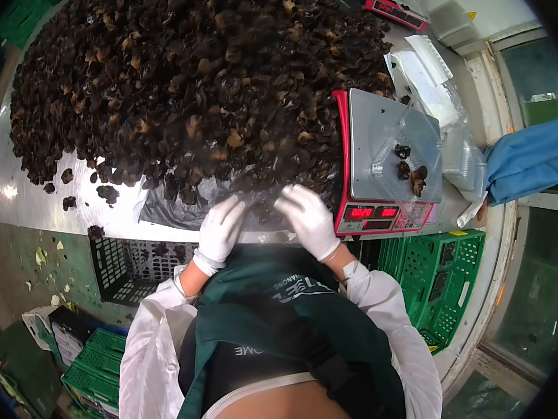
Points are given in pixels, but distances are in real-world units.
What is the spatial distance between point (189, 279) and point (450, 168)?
729 millimetres

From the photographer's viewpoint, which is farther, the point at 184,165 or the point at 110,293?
the point at 110,293

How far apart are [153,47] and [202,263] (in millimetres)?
407

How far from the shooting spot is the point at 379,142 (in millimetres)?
379

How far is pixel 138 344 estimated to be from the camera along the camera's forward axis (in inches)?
9.00

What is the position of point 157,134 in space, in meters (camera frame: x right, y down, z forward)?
(-0.237, -0.147, 0.352)

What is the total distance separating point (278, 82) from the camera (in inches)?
13.81

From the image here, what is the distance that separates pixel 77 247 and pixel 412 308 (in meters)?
1.989

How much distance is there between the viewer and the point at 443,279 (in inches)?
29.72

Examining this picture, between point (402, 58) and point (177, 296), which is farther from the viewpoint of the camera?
point (402, 58)

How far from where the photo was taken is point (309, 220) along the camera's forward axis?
37.1 centimetres

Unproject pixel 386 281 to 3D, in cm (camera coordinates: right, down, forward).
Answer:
(20.7, 13.8, 35.7)

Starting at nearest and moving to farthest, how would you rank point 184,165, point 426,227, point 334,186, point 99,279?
point 184,165
point 334,186
point 426,227
point 99,279

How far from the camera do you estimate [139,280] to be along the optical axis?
2.827 ft

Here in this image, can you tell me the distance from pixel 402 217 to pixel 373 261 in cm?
50.1

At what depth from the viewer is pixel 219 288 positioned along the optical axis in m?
0.351

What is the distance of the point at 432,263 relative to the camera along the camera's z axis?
1.766ft

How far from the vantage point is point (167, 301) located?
336 millimetres

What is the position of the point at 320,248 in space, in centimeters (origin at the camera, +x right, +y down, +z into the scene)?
(7.7, 7.1, 38.4)

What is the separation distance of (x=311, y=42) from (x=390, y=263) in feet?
2.584

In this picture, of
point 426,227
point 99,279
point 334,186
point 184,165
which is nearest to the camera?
point 184,165

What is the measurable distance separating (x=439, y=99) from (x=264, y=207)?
71.3cm

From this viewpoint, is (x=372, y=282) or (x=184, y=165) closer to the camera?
(x=372, y=282)
